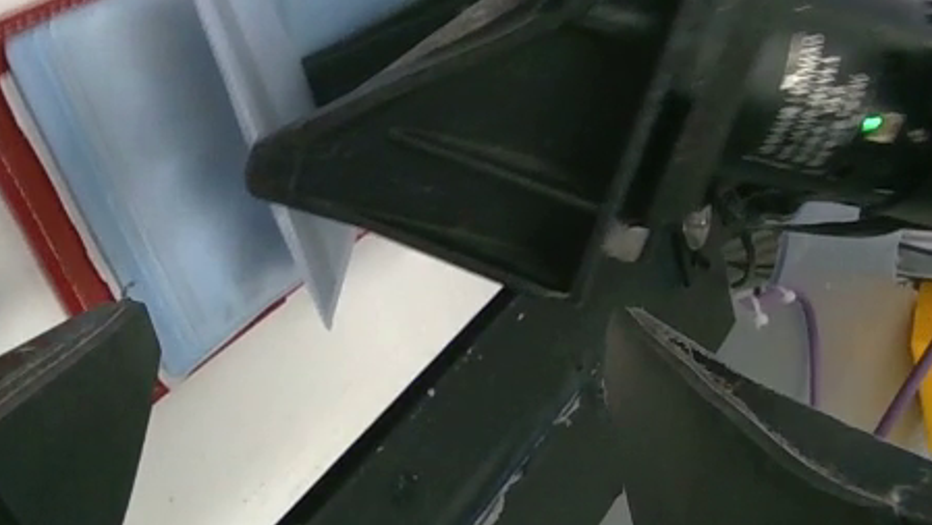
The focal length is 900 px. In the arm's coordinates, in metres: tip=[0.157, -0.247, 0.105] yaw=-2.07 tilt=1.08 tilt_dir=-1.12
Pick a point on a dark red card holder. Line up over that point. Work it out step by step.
Dark red card holder: at (135, 108)
Where the gripper would land: (73, 262)
Gap right in the picture ≈ 0.014 m
Gap up in the picture ≈ 0.039 m
Picture right, in the arm's axes = (cos(yaw), sin(yaw)) = (cos(-2.07), sin(-2.07)) = (-0.479, -0.878)
Picture up, in the arm's axes = (-sin(yaw), cos(yaw)) = (0.878, -0.479)
Move = gap right × picture right + gap up × picture up = 0.014 × (-0.479, -0.878) + 0.039 × (0.878, -0.479) = (0.028, -0.031) m
Target = tip + move = (0.157, -0.247) + (0.028, -0.031) = (0.185, -0.278) m
Length of the move = √(0.028² + (-0.031)²) = 0.042 m
Lined up already (within 0.02 m)? 0.042 ≥ 0.02, so no
